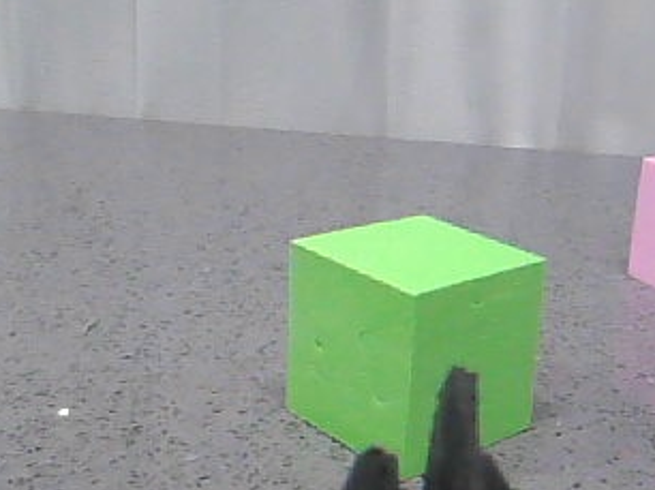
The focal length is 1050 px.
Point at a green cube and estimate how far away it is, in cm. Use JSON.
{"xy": [407, 298], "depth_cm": 30.5}
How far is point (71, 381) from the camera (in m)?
0.372
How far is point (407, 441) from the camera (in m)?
0.320
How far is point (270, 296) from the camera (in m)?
0.464
